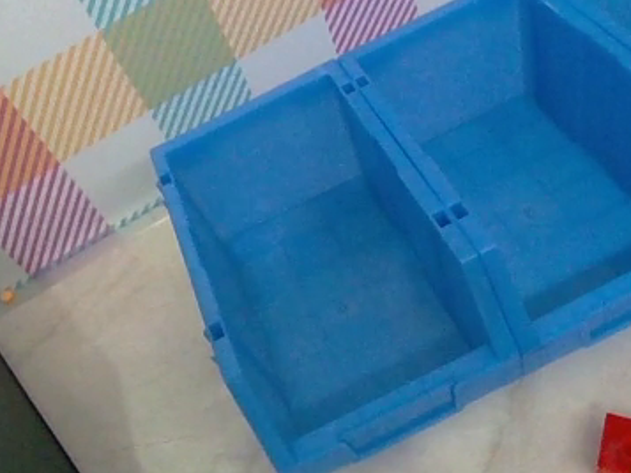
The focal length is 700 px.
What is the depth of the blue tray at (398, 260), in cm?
47.5
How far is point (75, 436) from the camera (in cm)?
50.6
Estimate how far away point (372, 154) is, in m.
0.479
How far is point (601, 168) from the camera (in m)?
0.499
